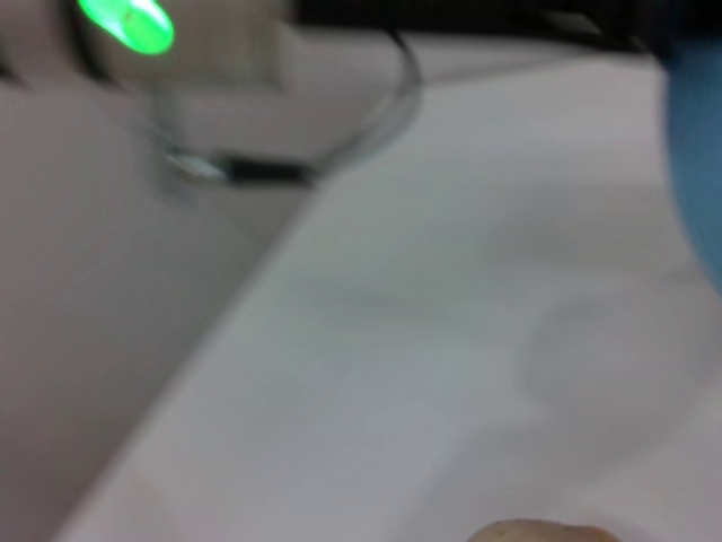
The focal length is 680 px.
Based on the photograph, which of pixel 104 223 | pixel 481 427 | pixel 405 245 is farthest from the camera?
pixel 104 223

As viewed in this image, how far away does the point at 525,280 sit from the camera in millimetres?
418

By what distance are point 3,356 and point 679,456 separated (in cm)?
94.8

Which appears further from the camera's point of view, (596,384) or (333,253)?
(333,253)

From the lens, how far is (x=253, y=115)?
90.9 cm

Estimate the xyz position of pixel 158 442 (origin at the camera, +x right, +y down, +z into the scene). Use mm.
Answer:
(-190, 153, 622)

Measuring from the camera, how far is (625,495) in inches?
11.50

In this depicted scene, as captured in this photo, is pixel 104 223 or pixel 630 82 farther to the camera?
pixel 104 223

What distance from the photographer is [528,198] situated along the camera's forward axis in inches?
18.47

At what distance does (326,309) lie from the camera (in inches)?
22.15

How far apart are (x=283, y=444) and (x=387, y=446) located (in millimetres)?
106

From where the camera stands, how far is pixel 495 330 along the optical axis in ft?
1.341

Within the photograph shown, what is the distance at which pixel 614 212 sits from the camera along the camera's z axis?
1.321ft

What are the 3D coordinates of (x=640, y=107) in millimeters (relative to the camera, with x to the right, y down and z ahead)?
(177, -107, 449)

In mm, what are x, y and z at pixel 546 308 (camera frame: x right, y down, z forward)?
(102, 21, 391)

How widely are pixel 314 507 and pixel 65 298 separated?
2.260 feet

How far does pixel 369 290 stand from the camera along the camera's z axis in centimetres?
53.4

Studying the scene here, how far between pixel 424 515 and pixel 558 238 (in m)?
0.183

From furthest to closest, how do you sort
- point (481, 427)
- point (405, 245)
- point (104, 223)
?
point (104, 223), point (405, 245), point (481, 427)

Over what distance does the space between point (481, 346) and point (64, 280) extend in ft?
2.450

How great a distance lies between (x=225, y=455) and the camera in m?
0.530

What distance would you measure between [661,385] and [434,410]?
134 mm

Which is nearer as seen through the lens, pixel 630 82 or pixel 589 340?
pixel 589 340
